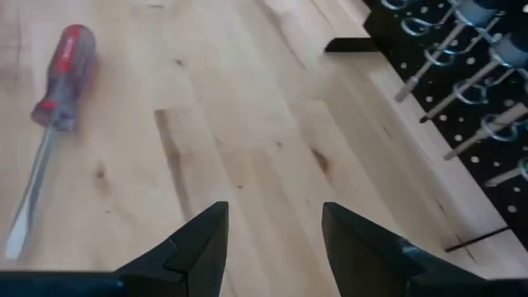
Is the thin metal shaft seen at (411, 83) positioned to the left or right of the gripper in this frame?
right

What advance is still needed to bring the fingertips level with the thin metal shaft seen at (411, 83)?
20.7 cm

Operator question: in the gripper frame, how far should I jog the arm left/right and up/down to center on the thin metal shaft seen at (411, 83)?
15.4 cm to the right; 2.5 cm up

